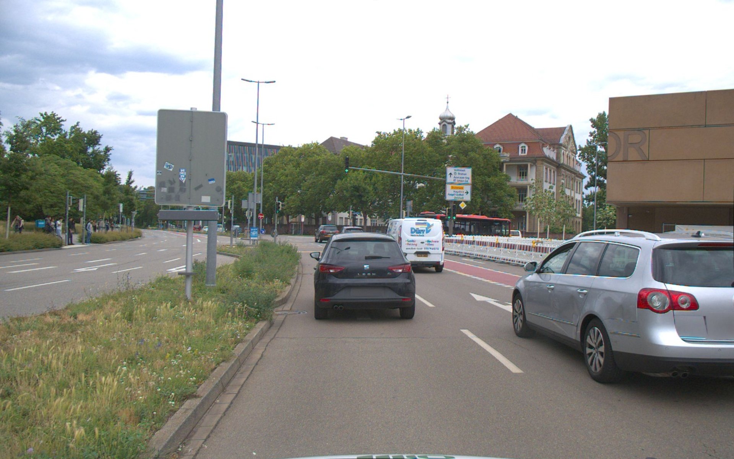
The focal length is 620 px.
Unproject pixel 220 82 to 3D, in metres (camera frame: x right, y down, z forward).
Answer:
(-3.26, -2.92, 13.19)

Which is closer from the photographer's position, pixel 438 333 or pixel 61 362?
pixel 61 362

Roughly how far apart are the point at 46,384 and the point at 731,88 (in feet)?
95.4

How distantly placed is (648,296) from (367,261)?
4821 mm

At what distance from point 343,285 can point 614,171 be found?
22270 mm

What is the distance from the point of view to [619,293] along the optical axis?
594 cm

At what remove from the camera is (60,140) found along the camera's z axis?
79434 millimetres

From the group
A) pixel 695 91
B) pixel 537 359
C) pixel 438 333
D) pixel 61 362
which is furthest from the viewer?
pixel 695 91

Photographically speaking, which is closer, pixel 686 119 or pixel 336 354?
pixel 336 354

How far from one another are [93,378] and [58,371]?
785 mm

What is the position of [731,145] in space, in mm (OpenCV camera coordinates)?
(15467, -3306, 26630)

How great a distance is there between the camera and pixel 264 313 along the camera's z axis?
30.9ft

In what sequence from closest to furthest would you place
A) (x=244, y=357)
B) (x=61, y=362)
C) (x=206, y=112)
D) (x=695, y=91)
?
(x=61, y=362), (x=244, y=357), (x=206, y=112), (x=695, y=91)

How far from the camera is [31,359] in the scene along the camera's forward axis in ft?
17.6

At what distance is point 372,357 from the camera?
7288 mm

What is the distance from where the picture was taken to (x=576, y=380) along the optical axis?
20.5ft

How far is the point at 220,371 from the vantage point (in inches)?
233

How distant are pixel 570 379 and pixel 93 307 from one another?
6.92 m

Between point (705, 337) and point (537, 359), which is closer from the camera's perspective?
point (705, 337)

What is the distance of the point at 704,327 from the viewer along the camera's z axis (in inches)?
200

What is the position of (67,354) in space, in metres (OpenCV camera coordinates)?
(-2.72, 1.09, 5.50)

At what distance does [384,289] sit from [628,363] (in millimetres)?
4387

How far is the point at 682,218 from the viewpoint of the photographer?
101 feet
